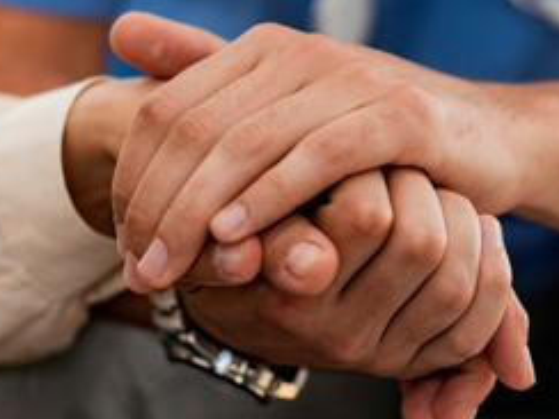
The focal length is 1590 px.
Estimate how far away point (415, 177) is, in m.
0.63
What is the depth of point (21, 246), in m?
0.70
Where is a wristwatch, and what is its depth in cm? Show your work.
Pixel: (221, 356)
Edges: (150, 303), (296, 397)
Span in the image = sqrt((296 - 150)^2 + (397 - 303)^2) = 174 px
Actual span: about 7.7 cm
Distance = focal length * actual span / span in the image = 1590 * 7.7 / 174 = 70.4 cm
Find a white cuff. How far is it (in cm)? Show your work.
Pixel: (44, 198)
Edges: (24, 101), (69, 296)
Span in the image = sqrt((69 - 24)^2 + (296 - 101)^2) = 200 px
Actual span: about 8.8 cm
Distance = focal length * actual span / span in the image = 1590 * 8.8 / 200 = 70.0 cm
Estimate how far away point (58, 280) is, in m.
0.71
